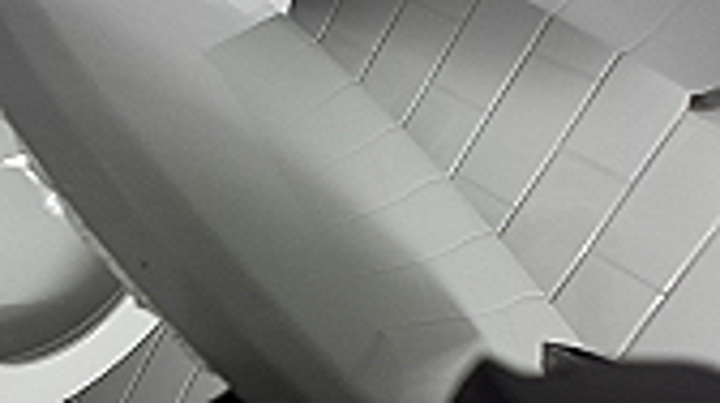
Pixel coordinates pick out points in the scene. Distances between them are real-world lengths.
### Distance between the spot at pixel [542, 87] and the spot at pixel [567, 182] please
No need to be exact.
0.11 meters.

### What depth does the camera see the spot at pixel [495, 66] at? No need to be exact.
0.43 meters.

### What is the direct line distance between the spot at pixel [572, 147] and the spot at pixel [495, 66]? No need to be exact.
0.12 meters.

### Tell me the distance from the camera to the spot at pixel [567, 182]. No need to be exact.
0.40 meters.

### quick q: the spot at pixel [572, 147] under 0.57 meters from the cam?
Yes.

